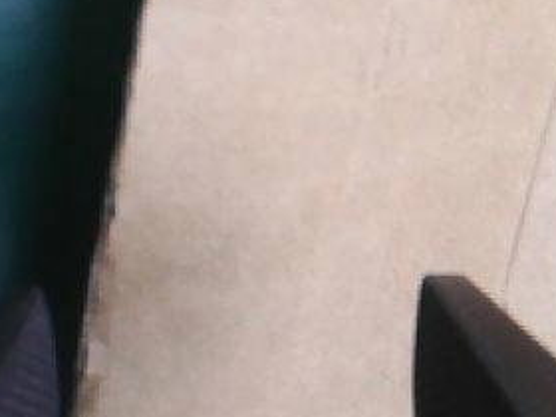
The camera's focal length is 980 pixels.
- Where along the depth axis is the surface at (255, 229), counting from the camera? No need to be exact.
- Estimated at 0.16 metres.
- Where along the depth axis is the surface at (56, 32), counting from the camera? No need to be exact.
- Estimated at 0.14 metres.
- Where along the depth axis is the surface at (175, 193), counting from the camera? No need to be exact.
- Estimated at 0.14 metres.
- Where along the depth axis is the surface at (529, 275), counting from the camera? No need to be exact.
- Estimated at 0.21 metres.
- Where along the depth axis is the surface at (62, 94), counting from the camera? No need to be exact.
- Estimated at 0.15 metres.
- Where along the depth axis is the surface at (219, 284), counting from the camera? No need to be exact.
- Estimated at 0.16 metres.
